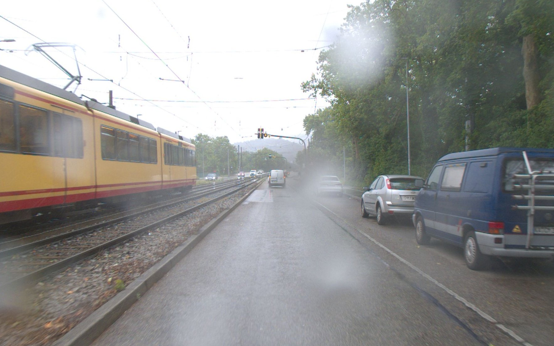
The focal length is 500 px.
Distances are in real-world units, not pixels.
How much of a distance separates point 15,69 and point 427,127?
2430cm

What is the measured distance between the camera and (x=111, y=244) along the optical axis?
10091 millimetres

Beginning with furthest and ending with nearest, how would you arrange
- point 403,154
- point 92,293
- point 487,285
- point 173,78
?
point 403,154
point 173,78
point 487,285
point 92,293

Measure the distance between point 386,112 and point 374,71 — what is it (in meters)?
4.90

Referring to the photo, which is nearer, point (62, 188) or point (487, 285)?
point (487, 285)

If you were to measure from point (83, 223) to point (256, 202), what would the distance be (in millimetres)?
12211

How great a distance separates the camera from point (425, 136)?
30726 mm

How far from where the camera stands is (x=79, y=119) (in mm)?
15429

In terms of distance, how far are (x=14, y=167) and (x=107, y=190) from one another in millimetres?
6270

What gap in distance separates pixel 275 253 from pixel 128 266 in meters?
2.96

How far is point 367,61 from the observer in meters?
37.8

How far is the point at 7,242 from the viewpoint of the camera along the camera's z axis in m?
10.4

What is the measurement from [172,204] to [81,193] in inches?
323

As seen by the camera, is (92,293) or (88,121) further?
(88,121)

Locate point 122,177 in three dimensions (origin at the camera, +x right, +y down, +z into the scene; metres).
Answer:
(-5.91, 0.15, 19.39)

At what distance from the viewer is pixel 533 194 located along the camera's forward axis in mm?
7450

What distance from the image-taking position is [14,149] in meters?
11.8

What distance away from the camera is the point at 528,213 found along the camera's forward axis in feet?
24.9

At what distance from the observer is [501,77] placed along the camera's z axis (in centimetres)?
2130

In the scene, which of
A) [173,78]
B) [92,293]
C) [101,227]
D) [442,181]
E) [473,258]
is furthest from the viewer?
[173,78]

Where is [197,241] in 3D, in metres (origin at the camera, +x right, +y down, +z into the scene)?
(-1.68, 1.38, 10.68)

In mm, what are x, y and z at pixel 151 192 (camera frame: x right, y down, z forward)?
(-6302, 946, 25370)

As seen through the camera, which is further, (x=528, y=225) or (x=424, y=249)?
(x=424, y=249)
